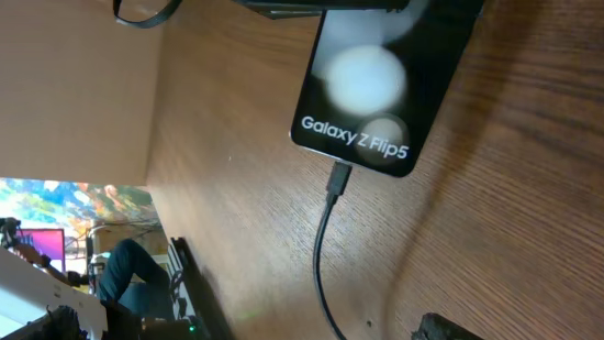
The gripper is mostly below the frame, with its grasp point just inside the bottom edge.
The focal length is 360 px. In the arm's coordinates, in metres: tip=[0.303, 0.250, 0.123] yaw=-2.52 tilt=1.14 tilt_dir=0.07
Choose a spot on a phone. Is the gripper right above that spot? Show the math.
Phone: pixel (388, 53)
Where the gripper would land: (518, 285)
Gap right in the picture ≈ -0.030 m
Gap up in the picture ≈ 0.109 m
Picture right, in the arm's axes = (cos(yaw), sin(yaw)) = (cos(-2.52), sin(-2.52)) = (-0.813, -0.582)
Picture up, in the arm's axes = (-sin(yaw), cos(yaw)) = (0.582, -0.813)
Move = gap right × picture right + gap up × picture up = -0.030 × (-0.813, -0.582) + 0.109 × (0.582, -0.813) = (0.088, -0.071) m
Target = tip + move = (0.303, 0.250) + (0.088, -0.071) = (0.391, 0.179) m
Length of the move = √(0.088² + (-0.071)²) = 0.113 m
Lined up (within 0.02 m)? 0.113 ≥ 0.02, so no
